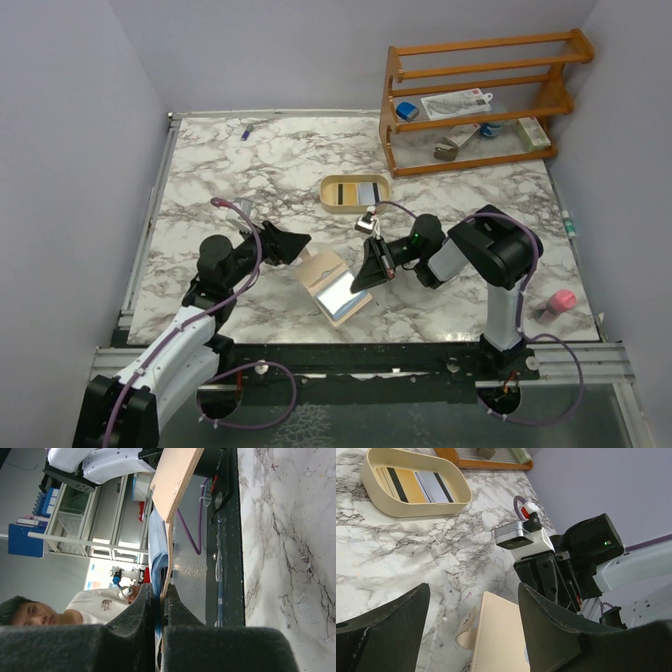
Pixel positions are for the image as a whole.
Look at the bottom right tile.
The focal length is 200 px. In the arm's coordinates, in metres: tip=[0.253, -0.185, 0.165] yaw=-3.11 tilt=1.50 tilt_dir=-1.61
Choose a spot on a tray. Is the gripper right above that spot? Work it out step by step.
Tray: at (371, 475)
Spot straight below the gripper: (394, 632)
Error right in the picture ≈ -0.091 m
Error up in the picture ≈ 0.178 m
Picture right, in the arm's axes = (cos(yaw), sin(yaw)) = (cos(-3.11), sin(-3.11)) = (-1.000, -0.032)
Picture up, in the arm's axes = (-sin(yaw), cos(yaw)) = (0.032, -1.000)
Move = error right × picture right + error up × picture up = -0.091 × (-1.000, -0.032) + 0.178 × (0.032, -1.000) = (0.097, -0.175) m
Target = tip + move = (0.253, -0.185) + (0.097, -0.175) = (0.350, -0.360) m
Distance to move = √(0.097² + (-0.175)²) = 0.200 m
Lined up (within 0.02 m)? 0.200 ≥ 0.02, so no
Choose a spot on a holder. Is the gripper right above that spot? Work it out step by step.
Holder: at (502, 635)
Spot straight below the gripper: (394, 632)
Error right in the picture ≈ 0.063 m
Error up in the picture ≈ -0.017 m
Picture right, in the arm's axes = (cos(yaw), sin(yaw)) = (cos(-3.11), sin(-3.11)) = (-1.000, -0.032)
Picture up, in the arm's axes = (-sin(yaw), cos(yaw)) = (0.032, -1.000)
Move = error right × picture right + error up × picture up = 0.063 × (-1.000, -0.032) + (-0.017) × (0.032, -1.000) = (-0.064, 0.015) m
Target = tip + move = (0.253, -0.185) + (-0.064, 0.015) = (0.189, -0.170) m
Distance to move = √((-0.064)² + 0.015²) = 0.066 m
Lined up (within 0.02 m)? 0.066 ≥ 0.02, so no
